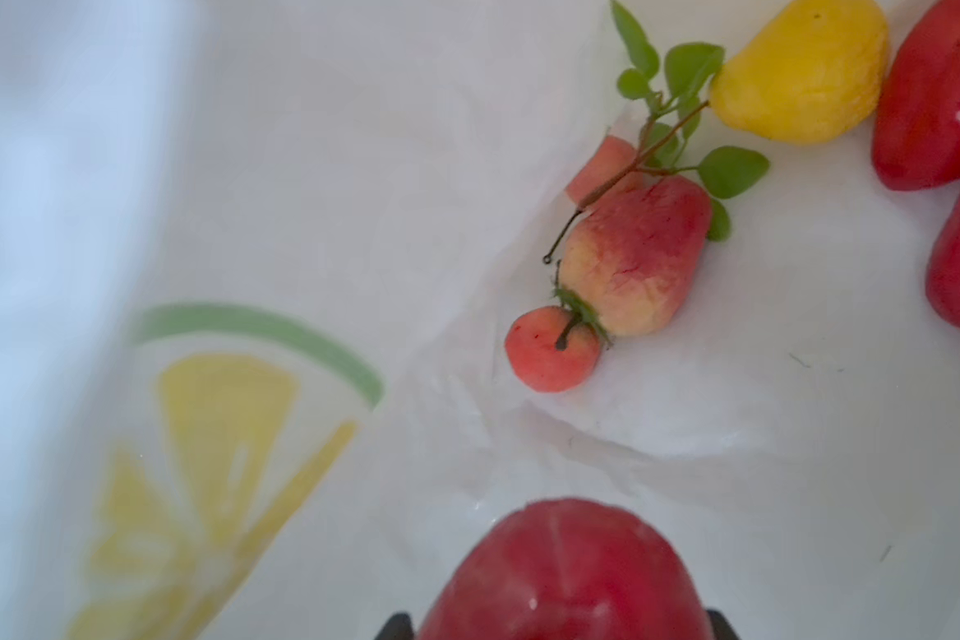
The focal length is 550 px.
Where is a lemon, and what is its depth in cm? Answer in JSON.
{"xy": [797, 85], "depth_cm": 21.6}
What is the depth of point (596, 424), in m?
0.258
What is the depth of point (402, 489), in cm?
32.0
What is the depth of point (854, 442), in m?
0.197
